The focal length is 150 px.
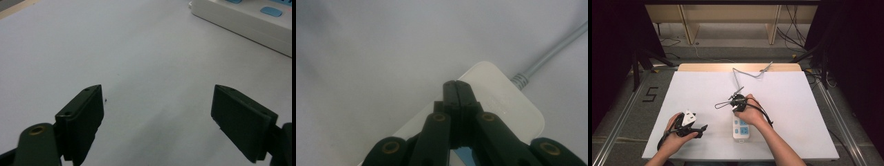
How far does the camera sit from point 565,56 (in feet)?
0.494

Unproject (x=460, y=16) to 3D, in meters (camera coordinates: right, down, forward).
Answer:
(0.020, -0.070, 0.160)

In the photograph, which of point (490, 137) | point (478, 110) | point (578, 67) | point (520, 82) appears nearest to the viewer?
point (490, 137)

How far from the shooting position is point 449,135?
6.0cm

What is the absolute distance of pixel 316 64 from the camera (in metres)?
0.151

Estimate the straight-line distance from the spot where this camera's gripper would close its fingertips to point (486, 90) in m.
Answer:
0.026

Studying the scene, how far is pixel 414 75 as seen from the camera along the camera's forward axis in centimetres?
14.9

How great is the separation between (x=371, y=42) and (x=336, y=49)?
37mm

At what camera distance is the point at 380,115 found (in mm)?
142

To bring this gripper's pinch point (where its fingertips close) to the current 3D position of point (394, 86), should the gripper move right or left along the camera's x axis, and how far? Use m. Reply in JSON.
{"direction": "left", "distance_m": 0.055}

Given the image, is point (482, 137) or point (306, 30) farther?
point (306, 30)

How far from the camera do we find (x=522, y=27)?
0.515 feet

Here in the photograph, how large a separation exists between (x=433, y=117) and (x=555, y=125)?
0.428 feet

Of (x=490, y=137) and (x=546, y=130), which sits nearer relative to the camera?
(x=490, y=137)

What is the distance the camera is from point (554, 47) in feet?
0.498

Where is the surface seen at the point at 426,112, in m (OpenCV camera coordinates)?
(-0.011, 0.022, 0.113)

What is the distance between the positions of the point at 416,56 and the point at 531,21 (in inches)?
5.04

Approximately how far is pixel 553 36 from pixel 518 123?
0.108m

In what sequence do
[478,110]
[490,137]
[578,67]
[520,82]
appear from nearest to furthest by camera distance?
[490,137], [478,110], [520,82], [578,67]

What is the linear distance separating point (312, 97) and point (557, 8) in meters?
0.268

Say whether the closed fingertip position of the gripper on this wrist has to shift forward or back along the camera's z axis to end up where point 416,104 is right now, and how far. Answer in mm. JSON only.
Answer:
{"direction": "forward", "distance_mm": 31}

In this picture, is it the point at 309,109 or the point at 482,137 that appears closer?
the point at 482,137

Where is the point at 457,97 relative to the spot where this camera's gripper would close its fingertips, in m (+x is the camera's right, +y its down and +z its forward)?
(0.000, 0.002, -0.028)

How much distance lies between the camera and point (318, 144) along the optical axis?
0.450ft

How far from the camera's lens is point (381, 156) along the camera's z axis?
0.051 metres

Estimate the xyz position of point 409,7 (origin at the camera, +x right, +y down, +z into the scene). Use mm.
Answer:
(-35, -82, 162)

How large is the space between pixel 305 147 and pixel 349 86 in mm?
66
